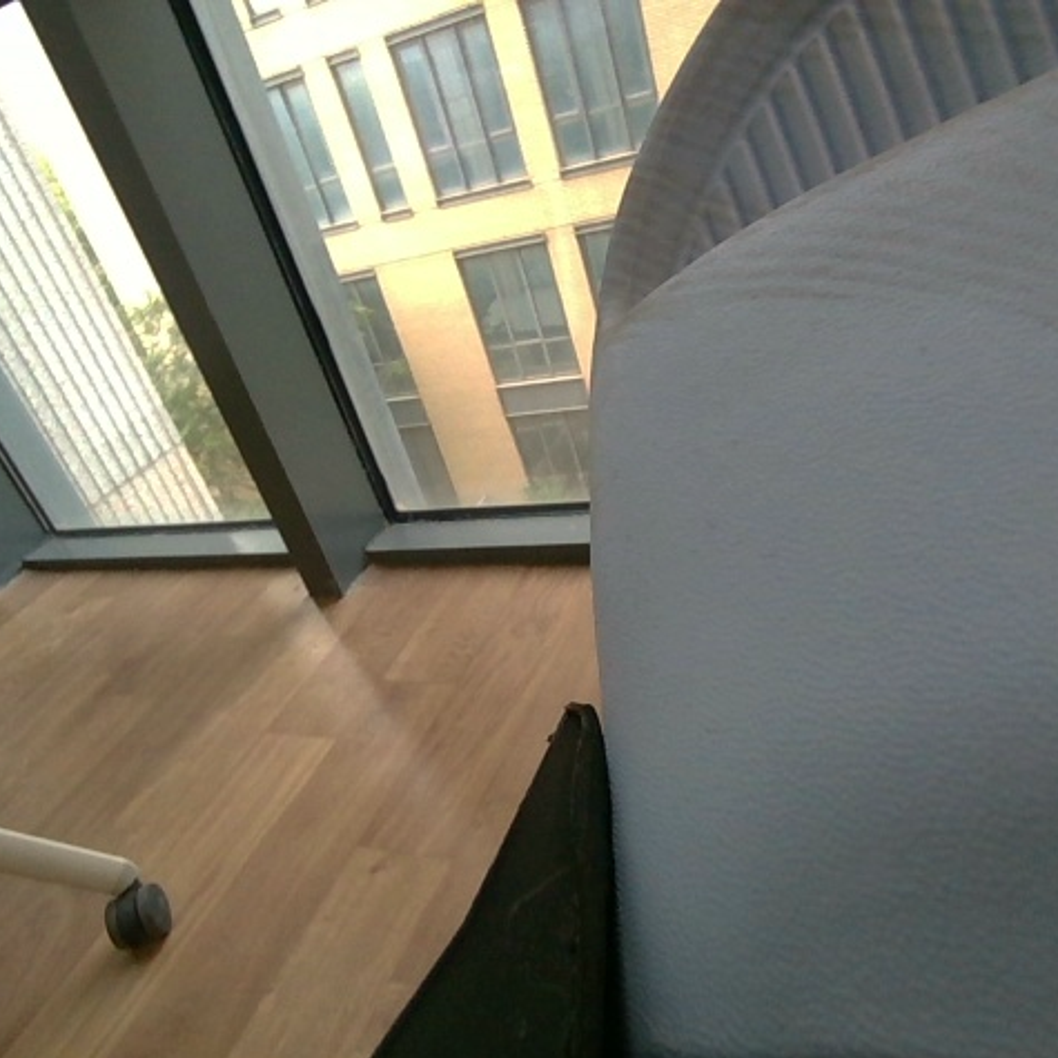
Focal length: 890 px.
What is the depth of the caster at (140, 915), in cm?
76.7
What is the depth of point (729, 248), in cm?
8.5
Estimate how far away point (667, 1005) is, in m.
0.068
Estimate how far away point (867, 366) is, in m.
0.071
